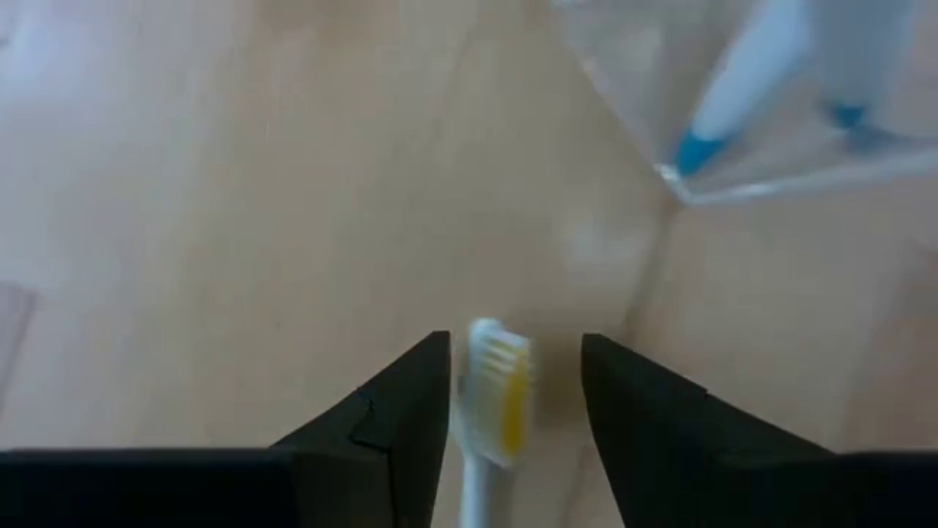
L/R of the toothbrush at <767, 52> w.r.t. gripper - Right
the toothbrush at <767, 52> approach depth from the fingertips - 1.0 in
